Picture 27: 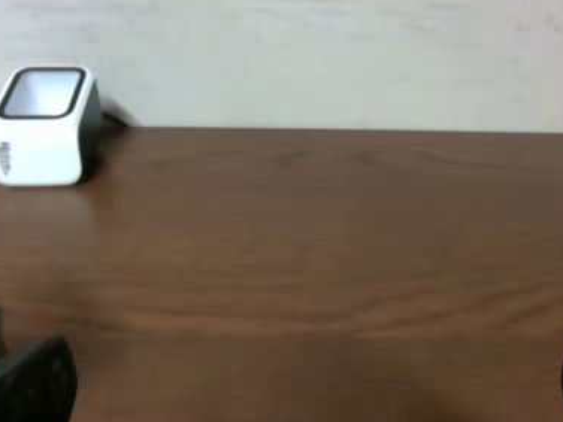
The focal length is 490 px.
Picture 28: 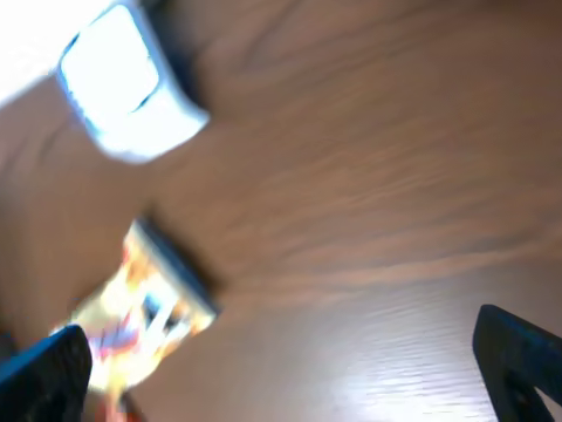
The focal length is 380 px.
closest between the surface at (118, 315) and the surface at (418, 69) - the surface at (418, 69)
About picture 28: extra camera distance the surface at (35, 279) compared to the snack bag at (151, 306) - 132 mm
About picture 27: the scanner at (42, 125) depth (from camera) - 445 mm
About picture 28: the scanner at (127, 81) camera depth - 335 mm
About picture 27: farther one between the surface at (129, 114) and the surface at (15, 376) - the surface at (129, 114)
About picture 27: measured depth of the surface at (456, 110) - 578 mm
